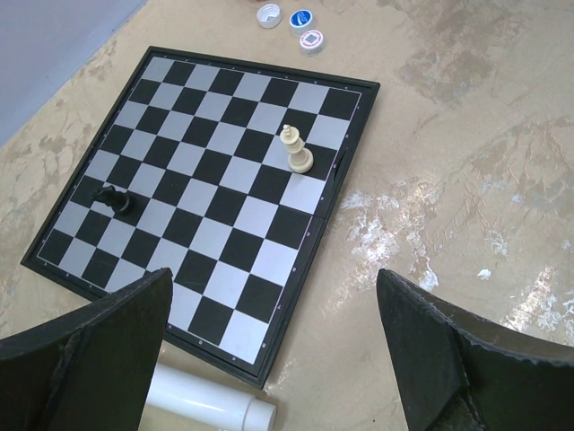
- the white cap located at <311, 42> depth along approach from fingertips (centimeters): 35
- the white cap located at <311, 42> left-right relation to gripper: right
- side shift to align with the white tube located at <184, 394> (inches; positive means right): -3
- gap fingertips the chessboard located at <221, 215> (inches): 8
